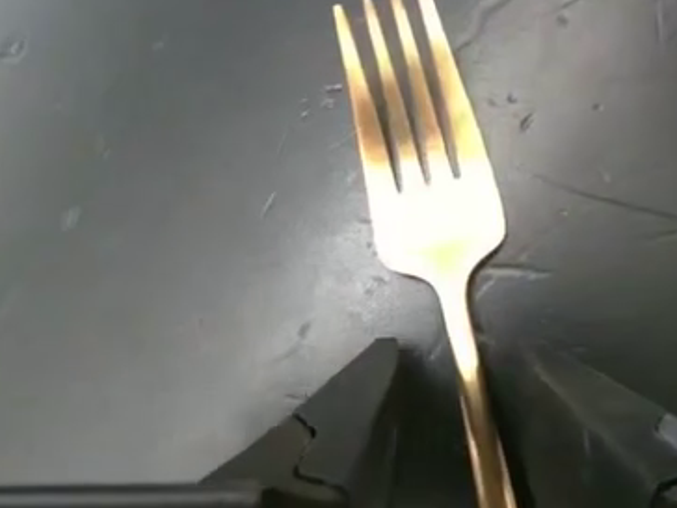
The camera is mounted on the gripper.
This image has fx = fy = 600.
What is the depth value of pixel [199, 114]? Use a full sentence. Looking through the camera, pixel [199, 114] is about 4.9 inches away.
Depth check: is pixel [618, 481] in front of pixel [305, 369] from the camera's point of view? yep
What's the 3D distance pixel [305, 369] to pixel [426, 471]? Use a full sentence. distance from pixel [305, 369] to pixel [426, 471] is roughly 1.1 inches
